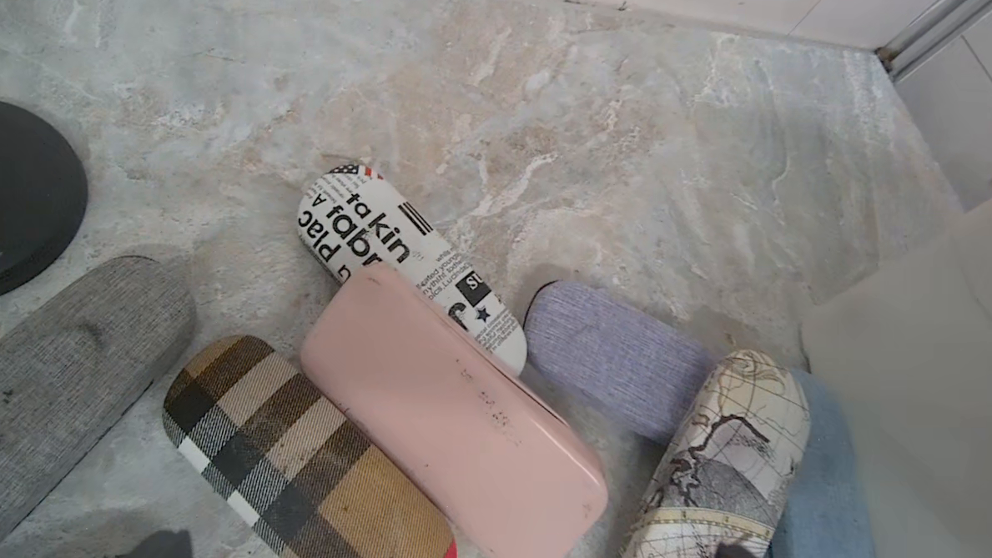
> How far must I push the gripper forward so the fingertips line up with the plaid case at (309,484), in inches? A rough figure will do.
5 in or so.
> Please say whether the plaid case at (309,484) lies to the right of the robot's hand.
no
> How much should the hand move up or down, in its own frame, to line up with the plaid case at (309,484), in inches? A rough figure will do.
Move 5 in down.
